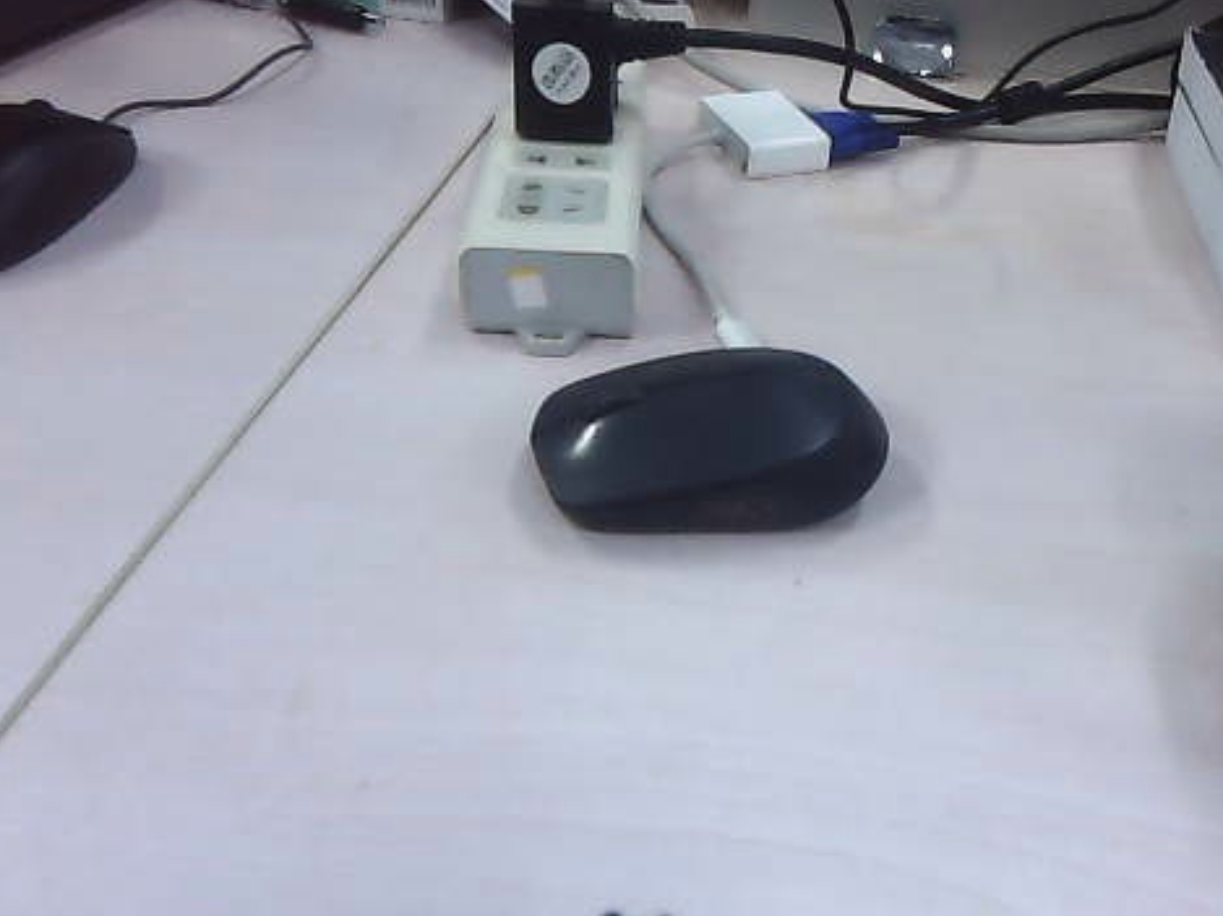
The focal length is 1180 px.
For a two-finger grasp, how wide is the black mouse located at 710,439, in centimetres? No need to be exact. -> My estimate is 5 centimetres.
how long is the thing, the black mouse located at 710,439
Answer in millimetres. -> 96 millimetres.
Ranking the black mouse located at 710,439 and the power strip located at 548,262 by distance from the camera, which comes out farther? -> the power strip
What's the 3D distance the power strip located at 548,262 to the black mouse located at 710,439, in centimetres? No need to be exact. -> That's roughly 10 centimetres.
